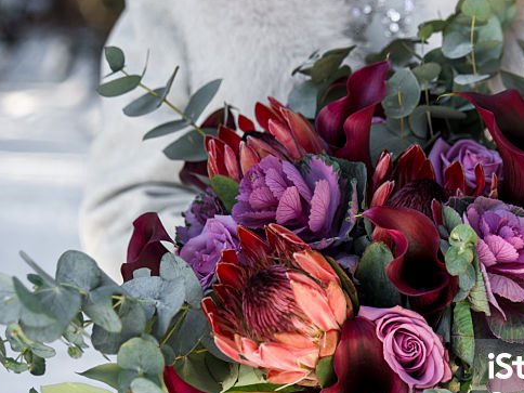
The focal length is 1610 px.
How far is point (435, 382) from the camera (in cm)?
108.1
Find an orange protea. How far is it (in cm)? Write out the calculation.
Position in the image: (277, 305)
Endpoints: (249, 230), (306, 385)
Size in pixels = sqrt((306 - 249)**2 + (385 - 230)**2) = 165 px
Actual size ~ 11.1 cm
Distance from the camera = focal length * actual size / size in pixels = 1610 * 11.1 / 165 = 108.3 cm
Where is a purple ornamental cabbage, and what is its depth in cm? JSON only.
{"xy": [514, 270], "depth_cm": 108.0}
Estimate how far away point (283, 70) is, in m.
1.441
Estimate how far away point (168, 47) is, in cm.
149.7
